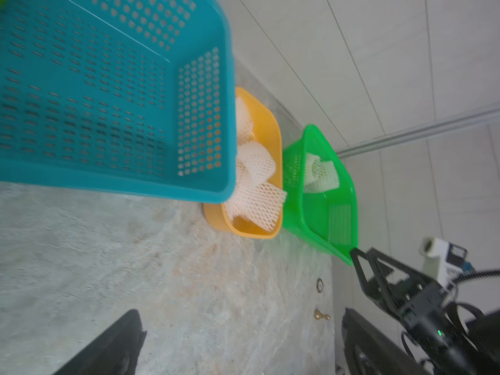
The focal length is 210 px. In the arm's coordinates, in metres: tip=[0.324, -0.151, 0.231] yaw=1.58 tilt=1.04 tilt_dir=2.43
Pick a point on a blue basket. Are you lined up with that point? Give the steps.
Blue basket: pixel (94, 90)
Spot straight below the gripper: (101, 277)
Offset right in the picture ≈ -0.037 m
Offset up in the picture ≈ 0.201 m
Picture right, in the arm's axes = (cos(yaw), sin(yaw)) = (cos(1.58), sin(1.58)) = (-0.009, 1.000)
Picture up, in the arm's axes = (-sin(yaw), cos(yaw)) = (-1.000, -0.009)
Move = offset right · picture right + offset up · picture up = -0.037 · (-0.009, 1.000) + 0.201 · (-1.000, -0.009) = (-0.201, -0.039) m
Goal = tip + move = (0.324, -0.151) + (-0.201, -0.039) = (0.123, -0.190) m
Length of the move = √((-0.201)² + (-0.039)²) = 0.205 m
Lined up (within 0.02 m)? 0.205 ≥ 0.02, so no
